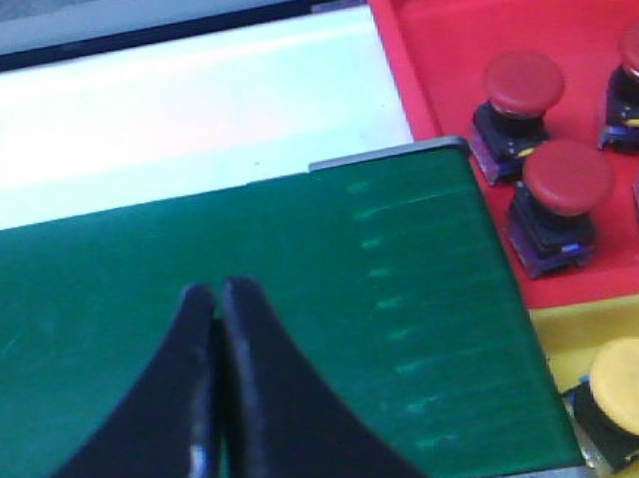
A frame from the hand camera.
Q1. If the robot picked up the red button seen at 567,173, which way would it have to carry it in the image to reach the yellow tray seen at 570,331, down or up?
A1. down

Q2. In the robot's view, is the red button narrower than 60 mm? (Y/N)
A2. Y

